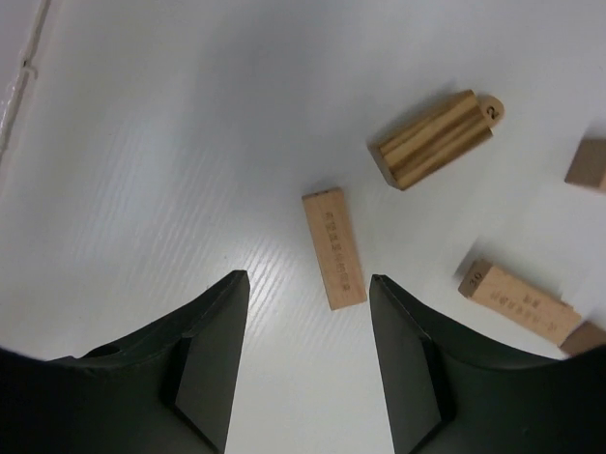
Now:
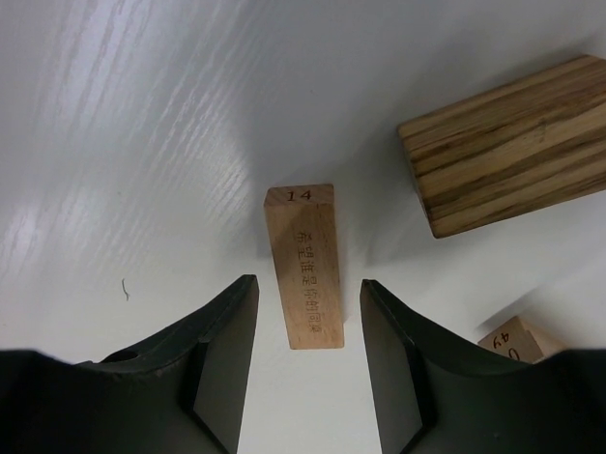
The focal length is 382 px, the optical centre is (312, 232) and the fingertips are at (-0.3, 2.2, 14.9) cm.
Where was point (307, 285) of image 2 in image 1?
[335, 251]
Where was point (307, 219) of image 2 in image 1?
[329, 203]
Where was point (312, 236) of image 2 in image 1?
[333, 214]
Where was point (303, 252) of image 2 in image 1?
[330, 227]
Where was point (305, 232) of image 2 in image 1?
[329, 212]
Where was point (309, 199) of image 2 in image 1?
[328, 193]
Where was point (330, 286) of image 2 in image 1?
[350, 249]
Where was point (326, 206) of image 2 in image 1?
[338, 193]
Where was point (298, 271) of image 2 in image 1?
[328, 241]
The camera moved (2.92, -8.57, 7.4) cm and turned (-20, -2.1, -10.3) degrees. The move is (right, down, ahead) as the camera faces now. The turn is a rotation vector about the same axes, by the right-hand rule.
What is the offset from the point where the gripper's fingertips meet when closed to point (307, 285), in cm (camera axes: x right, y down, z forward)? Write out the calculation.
In image 1: (335, 251)
Lens distortion: small
Without the rotation = (335, 251) rotated by (20, 2.1, 10.3) degrees = (359, 120)
Parallax in y = 120 − 285 = -165 px
Pixels from centre = 120 − 232 = -112 px
Depth = (focal length × move down − pixels from centre × move ahead) / parallax = (382 × (-8.57) − (-112) × 7.4) / (-165) = (-3273.74 − (-828.8)) / (-165) = -2444.94 / (-165) = 14.8 cm
Right of the camera = (x − centre x) × depth / focal length = (307 − 312) × 14.8 / 382 = -0.2 cm
Down from the camera = (y − centre y) × depth / focal length = (285 − 232) × 14.8 / 382 = 2.1 cm
Offset = (right, down, depth) − fingertips = (-0.2, 2.1, 14.8) − (-0.3, 2.2, 14.9) = (0.1, -0.1, -0.1) cm
Between the fingers? yes
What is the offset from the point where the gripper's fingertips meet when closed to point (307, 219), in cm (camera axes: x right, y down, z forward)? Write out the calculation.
In image 1: (329, 203)
Lens distortion: small
Without the rotation = (329, 203) rotated by (20, 2.1, 10.3) degrees = (364, 65)
Parallax in y = 65 − 219 = -154 px
Pixels from centre = 65 − 232 = -167 px
Depth = (focal length × move down − pixels from centre × move ahead) / parallax = (382 × (-8.57) − (-167) × 7.4) / (-154) = (-3273.74 − (-1235.8)) / (-154) = -2037.94 / (-154) = 13.2 cm
Right of the camera = (x − centre x) × depth / focal length = (307 − 312) × 13.2 / 382 = -0.2 cm
Down from the camera = (y − centre y) × depth / focal length = (219 − 232) × 13.2 / 382 = -0.4 cm
Offset = (right, down, depth) − fingertips = (-0.2, -0.4, 13.2) − (-0.3, 2.2, 14.9) = (0.1, -2.6, -1.7) cm
Between the fingers? no
